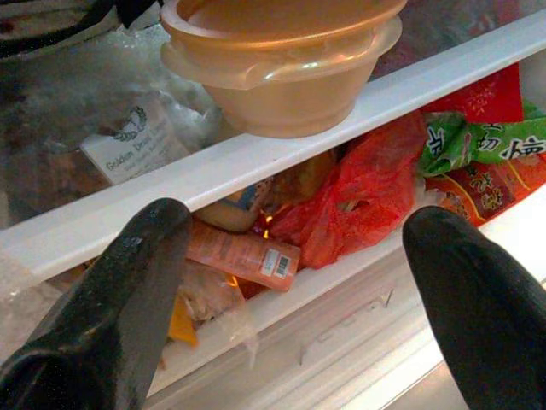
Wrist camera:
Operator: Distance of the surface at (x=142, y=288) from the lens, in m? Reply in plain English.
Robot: The surface at (x=142, y=288) is at a depth of 0.065 m.
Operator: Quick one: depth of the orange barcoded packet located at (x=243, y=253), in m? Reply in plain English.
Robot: Looking through the camera, the orange barcoded packet located at (x=243, y=253) is about 0.353 m away.
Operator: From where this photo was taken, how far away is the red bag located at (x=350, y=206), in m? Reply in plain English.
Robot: From the viewpoint of this photo, the red bag located at (x=350, y=206) is 0.361 m away.
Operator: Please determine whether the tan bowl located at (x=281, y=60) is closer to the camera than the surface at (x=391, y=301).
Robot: yes
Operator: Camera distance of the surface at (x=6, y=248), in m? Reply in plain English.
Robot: The camera sees the surface at (x=6, y=248) at a depth of 0.159 m.
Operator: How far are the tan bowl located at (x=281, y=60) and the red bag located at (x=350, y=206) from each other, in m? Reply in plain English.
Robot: The direct distance between the tan bowl located at (x=281, y=60) and the red bag located at (x=350, y=206) works out to 0.225 m.
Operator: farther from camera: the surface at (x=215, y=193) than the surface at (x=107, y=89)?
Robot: no
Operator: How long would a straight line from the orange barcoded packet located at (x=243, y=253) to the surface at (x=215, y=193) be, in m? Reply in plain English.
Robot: Measured point to point, the orange barcoded packet located at (x=243, y=253) and the surface at (x=215, y=193) are 0.176 m apart.
